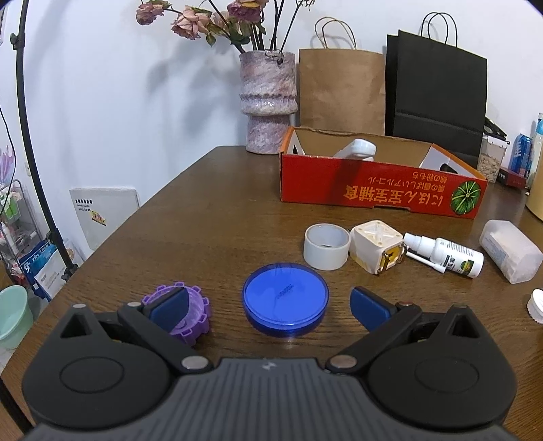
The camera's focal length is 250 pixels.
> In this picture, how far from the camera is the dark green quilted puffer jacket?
I don't see the dark green quilted puffer jacket anywhere in the frame.
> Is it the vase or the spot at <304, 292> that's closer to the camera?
The spot at <304, 292>
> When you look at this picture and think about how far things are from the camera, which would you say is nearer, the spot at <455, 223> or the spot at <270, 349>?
The spot at <270, 349>
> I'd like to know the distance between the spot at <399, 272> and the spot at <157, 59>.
77.6 centimeters
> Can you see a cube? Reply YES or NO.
YES
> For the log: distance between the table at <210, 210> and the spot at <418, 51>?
54.0 centimeters
